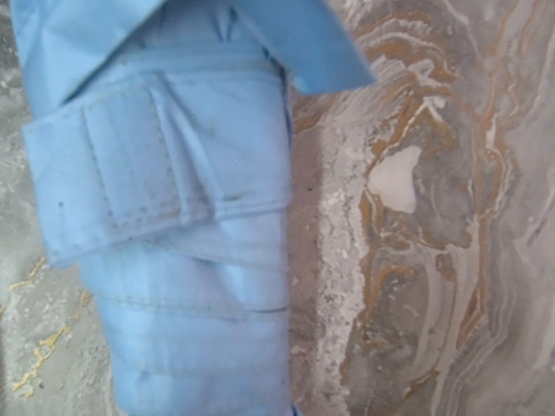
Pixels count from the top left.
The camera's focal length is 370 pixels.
A string stretched from point (517, 56) to the light blue umbrella at pixel (181, 264) would measure 138 millimeters.
The camera sees the light blue umbrella at pixel (181, 264) at a depth of 81 millimeters.
In this image, the depth of point (517, 56) is roughly 154 millimeters.
